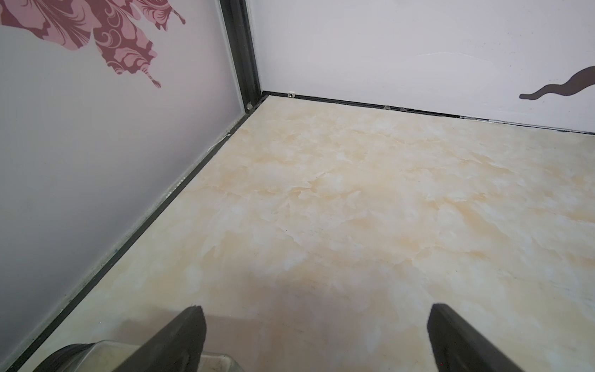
I want to know how far the spot at column 345, row 300 is from the spot at column 369, row 123. In mm, please.
=> 256 mm.
How far apart are the spot at column 48, row 158 and the spot at column 510, row 205 in real space, point to point (mm)?
=> 451 mm.
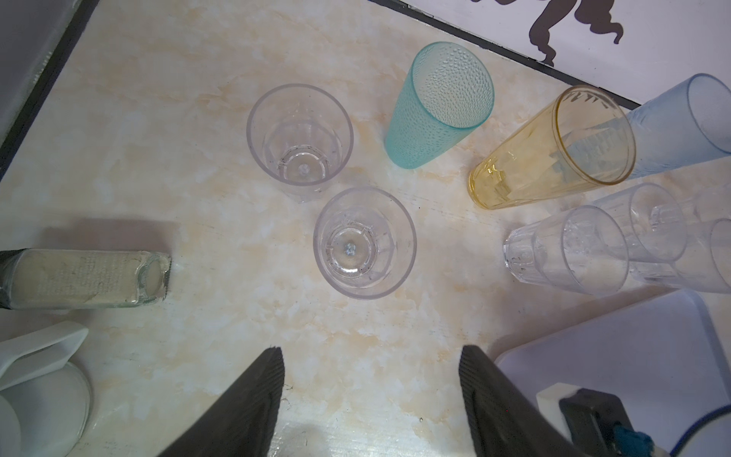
I want to know how far the spot at column 206, row 390 is from the bottle at column 83, row 279. In mm, please.
=> 130 mm.
How far apart are the spot at column 415, row 274 and the spot at column 125, row 32 in real space, point to point (mm)?
=> 406 mm.
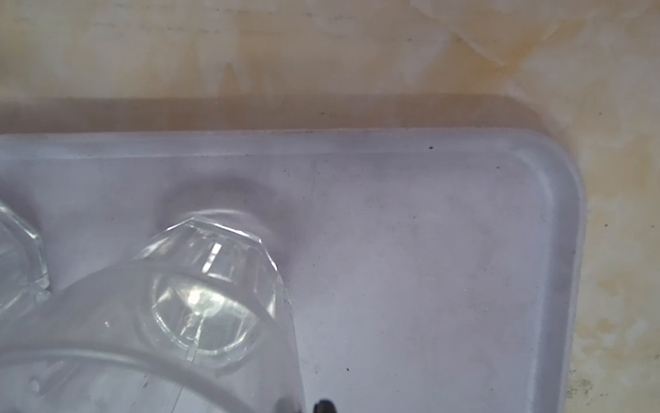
I want to know how far the tray at column 562, row 292 is from the spot at column 479, row 57. In mm, please.
=> 103 mm.
How far apart are the spot at column 284, row 229 and the spot at column 439, row 388 in real space, point to point (mm)?
=> 102 mm.
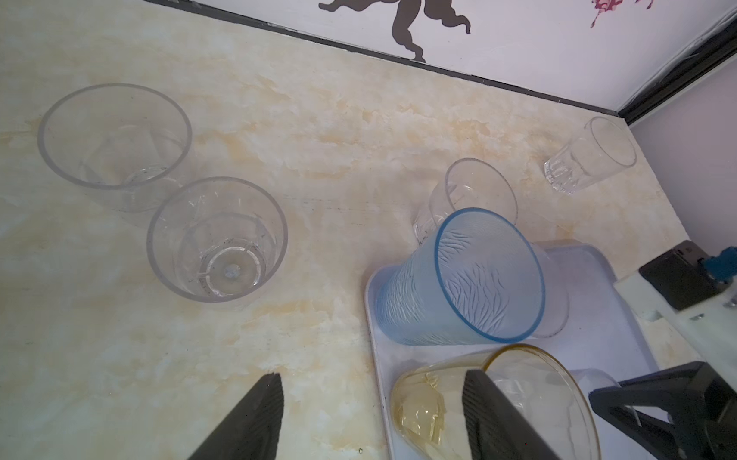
I want to know how far the desk at column 86, row 337 is from the spot at column 269, row 288. In mm, please.
=> 133 mm.
How far apart are the spot at column 596, row 49 and the spot at column 144, row 456 in real space, point to point (mm)?
=> 839 mm.
